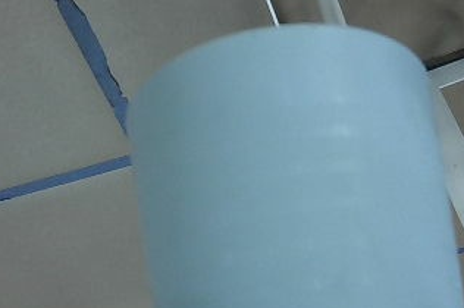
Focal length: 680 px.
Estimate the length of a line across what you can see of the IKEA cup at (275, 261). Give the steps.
Real span ≈ 6.1 cm
Edges: (151, 279), (453, 236)
Span in pixels = √((453 − 151)² + (279 − 236)²) = 305 px
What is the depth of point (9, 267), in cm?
46.4
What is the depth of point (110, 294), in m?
0.519
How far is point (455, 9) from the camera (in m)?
0.367
